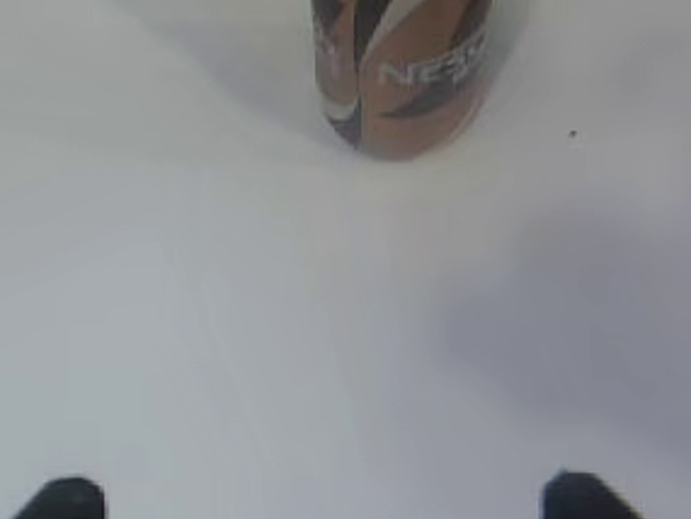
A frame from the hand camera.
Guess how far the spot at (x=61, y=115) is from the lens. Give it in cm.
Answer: Roughly 44 cm.
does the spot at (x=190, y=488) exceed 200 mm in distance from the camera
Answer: Yes
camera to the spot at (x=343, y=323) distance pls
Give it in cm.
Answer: It's 41 cm away.
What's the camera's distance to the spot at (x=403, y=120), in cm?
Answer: Its depth is about 39 cm.
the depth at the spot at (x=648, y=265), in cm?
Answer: About 41 cm.
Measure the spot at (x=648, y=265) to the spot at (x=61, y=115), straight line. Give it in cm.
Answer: Estimated: 22 cm.
